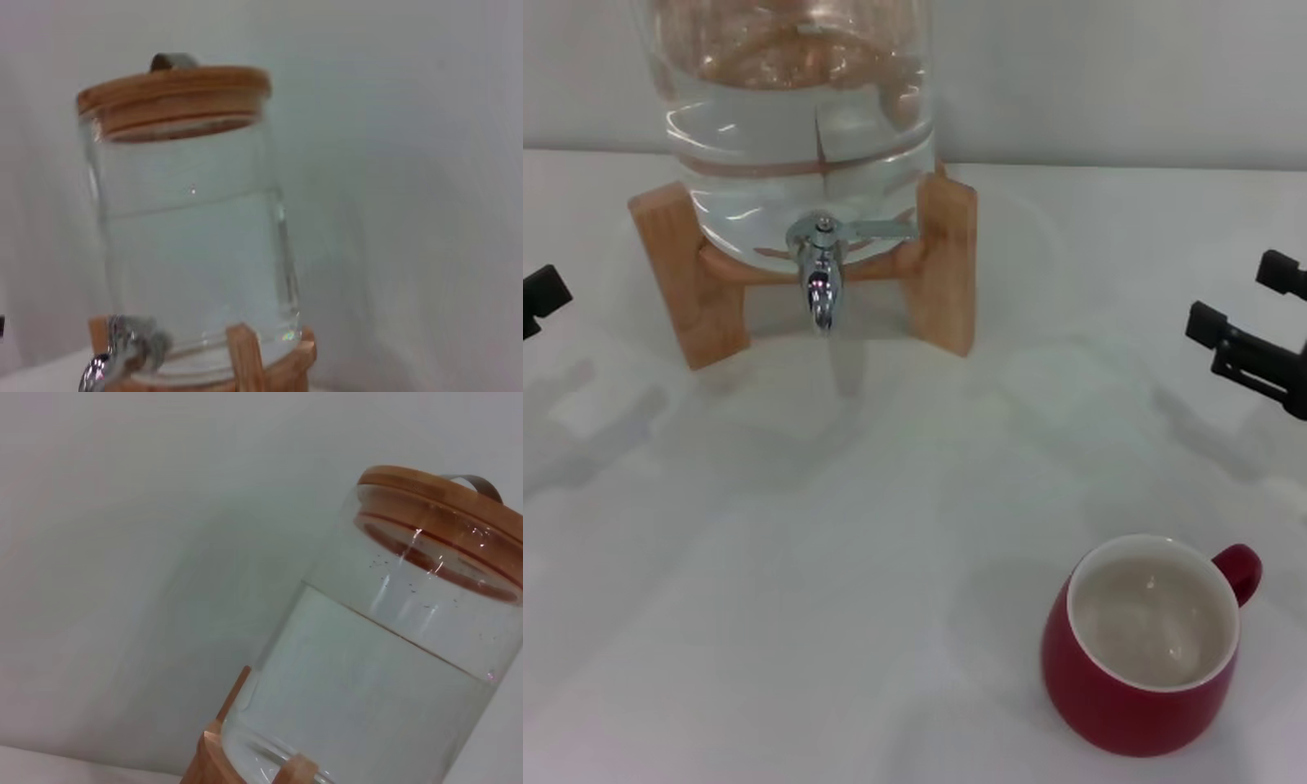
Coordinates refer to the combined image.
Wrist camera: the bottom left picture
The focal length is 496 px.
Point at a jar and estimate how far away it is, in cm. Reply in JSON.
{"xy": [384, 662], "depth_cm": 28.7}
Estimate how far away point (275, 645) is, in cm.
32.9
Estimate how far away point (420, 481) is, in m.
0.284
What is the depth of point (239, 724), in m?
0.337
